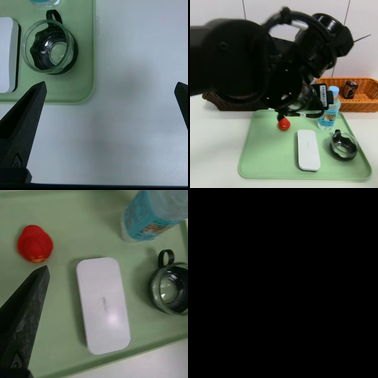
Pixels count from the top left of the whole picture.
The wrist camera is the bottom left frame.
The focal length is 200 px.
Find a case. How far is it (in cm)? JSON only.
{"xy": [103, 305], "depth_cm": 26.7}
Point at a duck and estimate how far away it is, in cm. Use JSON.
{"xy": [34, 244], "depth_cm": 24.4}
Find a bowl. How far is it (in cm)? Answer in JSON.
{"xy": [175, 288], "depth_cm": 32.7}
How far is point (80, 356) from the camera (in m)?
0.28
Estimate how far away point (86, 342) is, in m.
0.29
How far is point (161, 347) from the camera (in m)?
0.30
